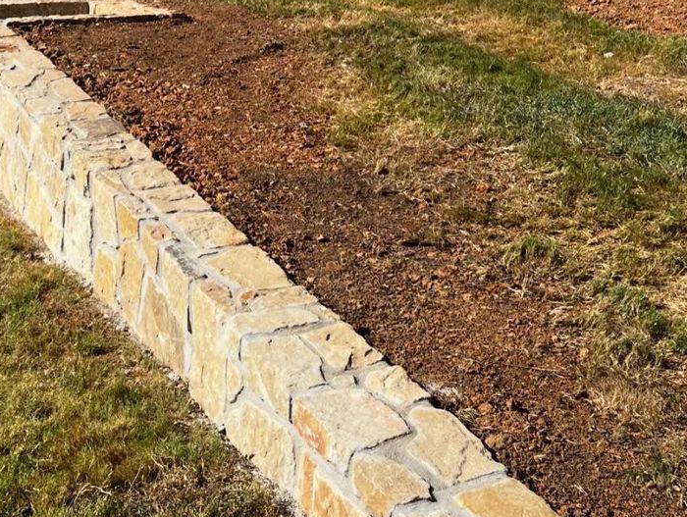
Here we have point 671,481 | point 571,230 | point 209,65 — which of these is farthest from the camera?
point 209,65

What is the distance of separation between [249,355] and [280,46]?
3622mm

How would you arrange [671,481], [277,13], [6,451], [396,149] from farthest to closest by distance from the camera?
[277,13]
[396,149]
[6,451]
[671,481]

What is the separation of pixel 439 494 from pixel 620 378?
0.92m

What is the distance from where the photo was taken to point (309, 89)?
5599 millimetres

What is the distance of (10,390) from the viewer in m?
3.52

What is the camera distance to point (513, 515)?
232 cm

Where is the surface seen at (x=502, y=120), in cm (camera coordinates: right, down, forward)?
(74, -65, 501)

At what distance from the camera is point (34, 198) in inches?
202

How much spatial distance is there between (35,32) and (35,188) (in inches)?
69.3

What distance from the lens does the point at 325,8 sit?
7142 mm

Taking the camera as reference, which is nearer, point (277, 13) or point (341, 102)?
point (341, 102)

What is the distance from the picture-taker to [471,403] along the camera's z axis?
2.96m

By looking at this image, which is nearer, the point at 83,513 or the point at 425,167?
the point at 83,513

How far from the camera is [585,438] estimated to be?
2846 mm

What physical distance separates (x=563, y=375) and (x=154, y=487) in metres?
1.22

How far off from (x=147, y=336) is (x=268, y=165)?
114 centimetres

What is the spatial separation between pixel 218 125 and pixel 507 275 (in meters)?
1.94

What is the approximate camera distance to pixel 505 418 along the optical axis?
114 inches

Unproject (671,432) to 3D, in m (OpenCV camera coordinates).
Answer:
(0.85, 0.45, 2.87)

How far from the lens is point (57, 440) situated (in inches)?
127

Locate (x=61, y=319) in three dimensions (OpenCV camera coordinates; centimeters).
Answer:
(-111, 24, 412)

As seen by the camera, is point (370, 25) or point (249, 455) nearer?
point (249, 455)
